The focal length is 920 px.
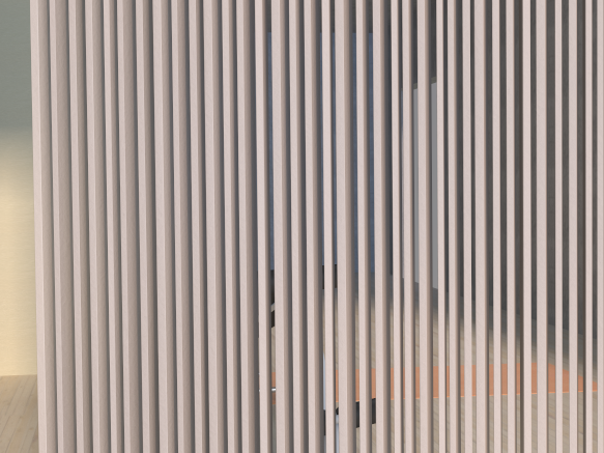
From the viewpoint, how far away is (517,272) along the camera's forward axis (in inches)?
288

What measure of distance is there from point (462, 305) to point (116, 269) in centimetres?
652

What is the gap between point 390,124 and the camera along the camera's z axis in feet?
34.3

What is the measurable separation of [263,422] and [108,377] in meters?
0.29

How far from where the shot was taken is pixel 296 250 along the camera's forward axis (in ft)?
5.37

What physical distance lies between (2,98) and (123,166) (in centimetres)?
362

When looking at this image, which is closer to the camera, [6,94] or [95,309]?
[95,309]

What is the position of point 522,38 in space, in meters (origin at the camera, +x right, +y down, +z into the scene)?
(0.40, -0.34, 1.71)

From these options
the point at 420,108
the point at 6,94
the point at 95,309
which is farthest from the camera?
the point at 6,94

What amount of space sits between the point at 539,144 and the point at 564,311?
5.11 m

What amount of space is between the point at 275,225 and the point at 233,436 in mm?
381

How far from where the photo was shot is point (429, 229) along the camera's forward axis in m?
1.71

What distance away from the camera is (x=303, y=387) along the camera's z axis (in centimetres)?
167

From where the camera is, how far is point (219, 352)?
1624mm

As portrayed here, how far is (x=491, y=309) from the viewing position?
760 centimetres

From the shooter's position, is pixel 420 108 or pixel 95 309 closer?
pixel 95 309

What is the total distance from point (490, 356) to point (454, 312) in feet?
13.2

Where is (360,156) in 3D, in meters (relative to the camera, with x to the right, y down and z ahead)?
(0.10, -0.13, 1.65)

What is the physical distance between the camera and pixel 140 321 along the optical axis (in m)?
1.62

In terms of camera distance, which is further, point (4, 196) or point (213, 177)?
point (4, 196)

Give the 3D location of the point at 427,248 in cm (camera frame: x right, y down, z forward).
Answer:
(23, 4, 169)

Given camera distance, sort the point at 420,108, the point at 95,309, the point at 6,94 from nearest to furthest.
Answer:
the point at 95,309, the point at 420,108, the point at 6,94

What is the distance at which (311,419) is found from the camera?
166 centimetres
